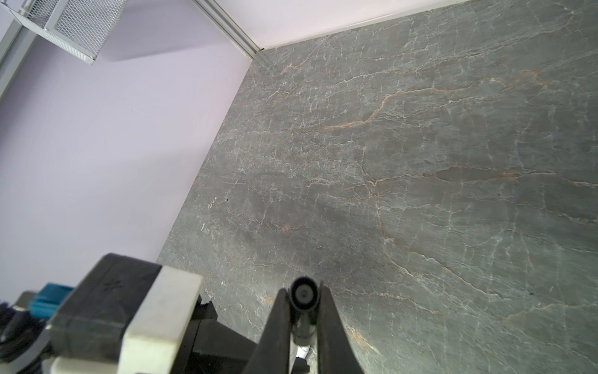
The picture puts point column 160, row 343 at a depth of nine centimetres.
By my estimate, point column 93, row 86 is forty-seven centimetres from the camera.
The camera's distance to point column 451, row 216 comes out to twenty-one centimetres.
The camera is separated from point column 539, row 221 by seventeen centimetres.
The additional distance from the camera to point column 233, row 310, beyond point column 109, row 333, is twenty-eight centimetres.
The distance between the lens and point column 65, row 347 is nine centimetres.
